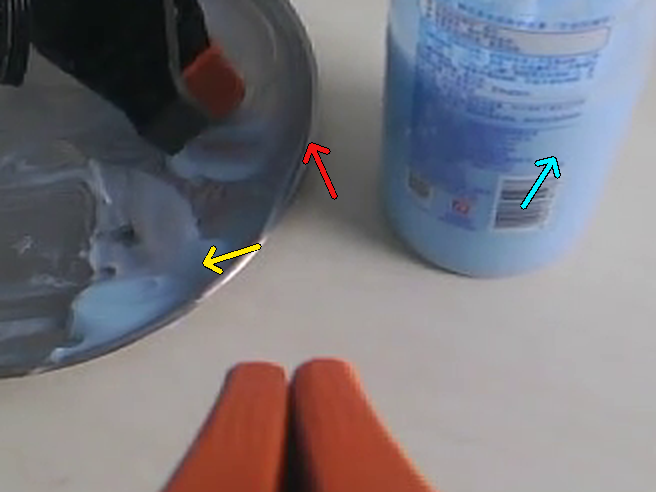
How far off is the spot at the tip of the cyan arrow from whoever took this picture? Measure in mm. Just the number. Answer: 333
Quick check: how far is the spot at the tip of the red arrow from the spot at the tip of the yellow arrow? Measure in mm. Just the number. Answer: 71
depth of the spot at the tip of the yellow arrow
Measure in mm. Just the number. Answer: 411
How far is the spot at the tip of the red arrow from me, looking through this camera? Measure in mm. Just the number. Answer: 431
